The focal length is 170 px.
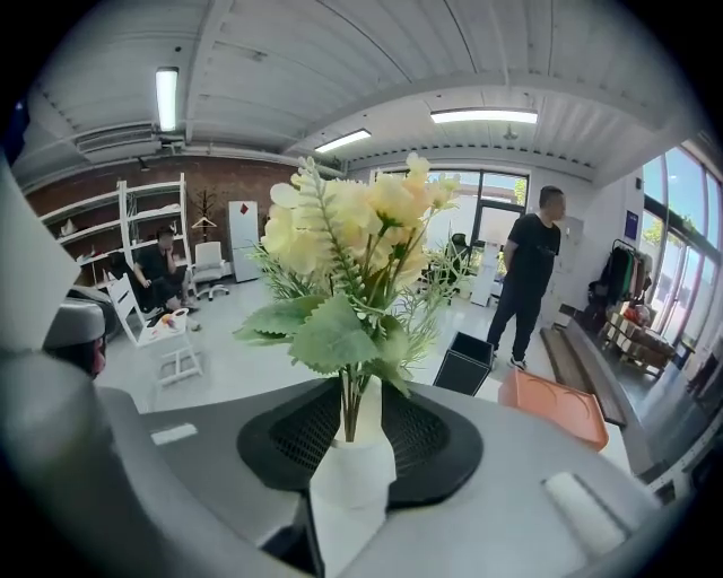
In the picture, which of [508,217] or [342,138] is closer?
[342,138]

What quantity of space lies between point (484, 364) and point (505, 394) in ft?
0.44

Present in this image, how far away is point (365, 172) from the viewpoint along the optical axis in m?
3.80

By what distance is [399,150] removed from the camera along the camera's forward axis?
3028mm

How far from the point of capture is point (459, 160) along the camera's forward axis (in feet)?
8.28

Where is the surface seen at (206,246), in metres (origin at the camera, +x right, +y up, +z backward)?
(-2.516, 0.780, -2.148)

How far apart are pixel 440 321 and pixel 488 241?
1.67 metres

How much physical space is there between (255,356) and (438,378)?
1.50 m

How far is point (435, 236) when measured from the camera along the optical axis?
3.54 m

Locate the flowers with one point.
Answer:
(349,243)

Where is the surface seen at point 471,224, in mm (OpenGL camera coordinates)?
(2236, 1432, -2957)

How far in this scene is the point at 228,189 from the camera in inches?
100.17

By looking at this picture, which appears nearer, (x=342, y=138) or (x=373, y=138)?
(x=342, y=138)

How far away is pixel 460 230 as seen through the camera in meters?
3.14

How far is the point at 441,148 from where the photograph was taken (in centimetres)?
256.3

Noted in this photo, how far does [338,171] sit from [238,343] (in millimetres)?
4432

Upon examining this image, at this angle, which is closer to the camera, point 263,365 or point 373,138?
point 263,365

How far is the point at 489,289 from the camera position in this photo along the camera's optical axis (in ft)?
8.09
